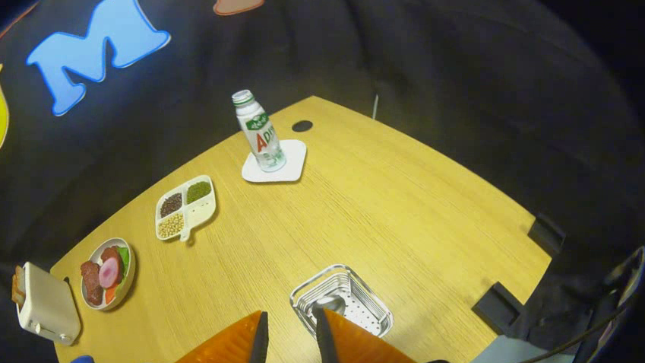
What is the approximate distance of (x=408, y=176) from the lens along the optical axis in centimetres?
47.2

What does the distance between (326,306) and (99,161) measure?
707 millimetres

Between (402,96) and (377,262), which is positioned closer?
(377,262)

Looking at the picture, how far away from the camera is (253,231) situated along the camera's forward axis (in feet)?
1.38

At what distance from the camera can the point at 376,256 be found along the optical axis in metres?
0.34

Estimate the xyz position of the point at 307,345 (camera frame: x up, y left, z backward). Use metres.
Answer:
(-0.235, 0.013, -0.251)

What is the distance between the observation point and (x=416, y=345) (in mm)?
227

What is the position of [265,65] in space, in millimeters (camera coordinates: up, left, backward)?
(431, 164, -699)

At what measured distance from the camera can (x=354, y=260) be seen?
346 mm

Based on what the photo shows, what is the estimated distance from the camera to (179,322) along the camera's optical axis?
288mm

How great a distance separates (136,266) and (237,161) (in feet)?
1.27

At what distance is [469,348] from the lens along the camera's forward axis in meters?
0.20

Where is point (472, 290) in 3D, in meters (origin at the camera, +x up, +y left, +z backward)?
(-0.159, -0.217, -0.269)

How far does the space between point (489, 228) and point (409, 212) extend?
14.9cm

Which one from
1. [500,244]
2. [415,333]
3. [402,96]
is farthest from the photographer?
[402,96]

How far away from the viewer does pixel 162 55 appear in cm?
47.1

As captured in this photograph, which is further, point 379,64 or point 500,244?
point 379,64

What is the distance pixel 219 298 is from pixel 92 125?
1.968ft

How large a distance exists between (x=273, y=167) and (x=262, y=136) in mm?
86

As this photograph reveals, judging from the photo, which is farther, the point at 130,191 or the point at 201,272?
the point at 130,191

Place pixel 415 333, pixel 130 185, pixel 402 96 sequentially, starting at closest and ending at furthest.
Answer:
pixel 415 333, pixel 130 185, pixel 402 96

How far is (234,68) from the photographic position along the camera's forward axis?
25.22 inches

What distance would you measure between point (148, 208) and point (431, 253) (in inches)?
25.90
